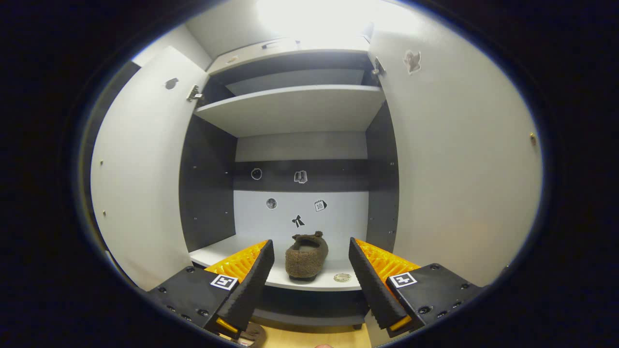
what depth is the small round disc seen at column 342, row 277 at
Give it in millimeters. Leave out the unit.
259

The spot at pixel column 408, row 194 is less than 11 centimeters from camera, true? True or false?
False.

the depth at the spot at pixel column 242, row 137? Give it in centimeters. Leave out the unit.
51

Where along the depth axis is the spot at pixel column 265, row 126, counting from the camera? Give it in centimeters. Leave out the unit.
44

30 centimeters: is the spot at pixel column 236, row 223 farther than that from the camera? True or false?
True.

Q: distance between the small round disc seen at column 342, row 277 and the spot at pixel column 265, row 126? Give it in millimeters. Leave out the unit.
497

